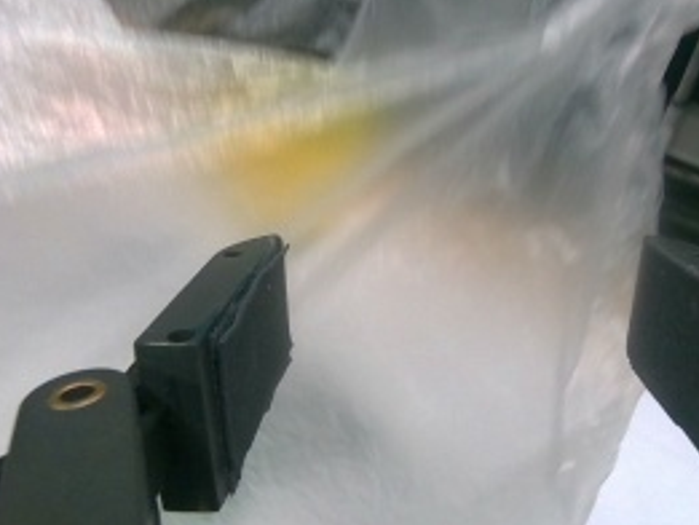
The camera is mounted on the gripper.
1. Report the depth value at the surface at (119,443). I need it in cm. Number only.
6.4
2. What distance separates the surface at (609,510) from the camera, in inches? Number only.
10.1
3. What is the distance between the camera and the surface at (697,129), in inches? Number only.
54.7
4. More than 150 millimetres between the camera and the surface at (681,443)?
Yes.
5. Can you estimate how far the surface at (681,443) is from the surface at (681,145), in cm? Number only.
140.6
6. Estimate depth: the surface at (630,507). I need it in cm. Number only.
25.6
